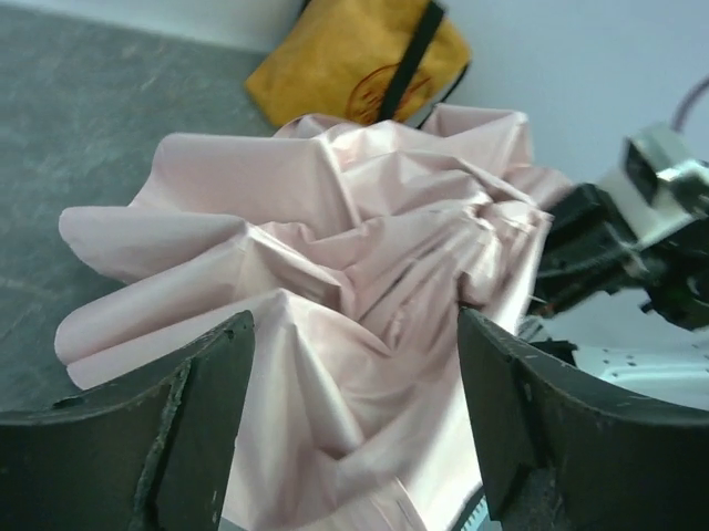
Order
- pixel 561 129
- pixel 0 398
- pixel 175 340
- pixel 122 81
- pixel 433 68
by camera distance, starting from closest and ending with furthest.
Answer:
1. pixel 175 340
2. pixel 0 398
3. pixel 122 81
4. pixel 433 68
5. pixel 561 129

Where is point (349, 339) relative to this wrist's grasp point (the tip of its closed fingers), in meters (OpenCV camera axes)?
(-0.005, 0.022, 0.104)

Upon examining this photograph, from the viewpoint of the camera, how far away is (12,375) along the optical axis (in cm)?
33.4

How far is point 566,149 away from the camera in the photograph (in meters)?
0.772

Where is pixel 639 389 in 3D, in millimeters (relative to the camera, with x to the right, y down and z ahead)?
(342, 151, 527)

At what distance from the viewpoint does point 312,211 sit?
0.305m

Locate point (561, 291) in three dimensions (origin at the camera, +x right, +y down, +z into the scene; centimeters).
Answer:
(15.3, 1.9, 33.1)

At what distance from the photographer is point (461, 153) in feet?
1.094

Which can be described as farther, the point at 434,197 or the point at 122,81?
the point at 122,81

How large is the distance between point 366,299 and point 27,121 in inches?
17.29

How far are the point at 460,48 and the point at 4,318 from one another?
0.703 m

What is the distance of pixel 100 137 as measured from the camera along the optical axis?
0.504m

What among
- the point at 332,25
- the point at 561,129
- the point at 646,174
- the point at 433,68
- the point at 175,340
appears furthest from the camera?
the point at 561,129

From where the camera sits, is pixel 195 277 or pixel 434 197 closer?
pixel 195 277

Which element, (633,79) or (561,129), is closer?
(633,79)

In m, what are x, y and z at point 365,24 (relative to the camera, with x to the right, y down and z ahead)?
(0.006, -0.375, 0.667)

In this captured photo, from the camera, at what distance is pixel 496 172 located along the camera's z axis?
33.4cm

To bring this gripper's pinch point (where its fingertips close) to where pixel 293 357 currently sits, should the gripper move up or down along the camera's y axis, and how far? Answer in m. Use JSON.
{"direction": "down", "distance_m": 0.027}

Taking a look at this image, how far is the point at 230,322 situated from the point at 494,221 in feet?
0.602

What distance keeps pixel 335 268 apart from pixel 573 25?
0.707 metres

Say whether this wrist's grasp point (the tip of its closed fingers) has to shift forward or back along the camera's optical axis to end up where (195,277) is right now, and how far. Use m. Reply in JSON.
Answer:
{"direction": "forward", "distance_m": 0.077}

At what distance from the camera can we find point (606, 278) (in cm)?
31.4

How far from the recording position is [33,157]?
44.1 centimetres

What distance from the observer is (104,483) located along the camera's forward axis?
0.208 ft

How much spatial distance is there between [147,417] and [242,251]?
0.158m

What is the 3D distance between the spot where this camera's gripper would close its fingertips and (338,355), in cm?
10.3

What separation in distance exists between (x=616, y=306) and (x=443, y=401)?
28.27 inches
